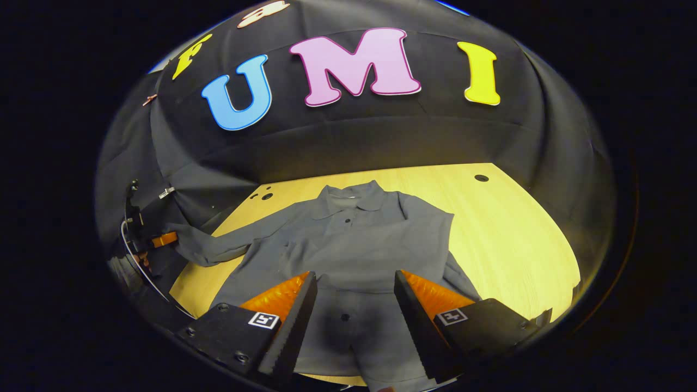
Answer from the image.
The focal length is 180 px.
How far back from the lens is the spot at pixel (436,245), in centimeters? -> 28.5 cm
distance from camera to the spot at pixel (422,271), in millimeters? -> 246 mm
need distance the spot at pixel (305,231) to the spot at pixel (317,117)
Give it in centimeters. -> 40.7 cm
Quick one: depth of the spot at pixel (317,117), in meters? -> 0.511 m
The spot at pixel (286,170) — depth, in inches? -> 27.9 in
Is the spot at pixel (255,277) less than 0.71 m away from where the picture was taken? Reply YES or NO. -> YES
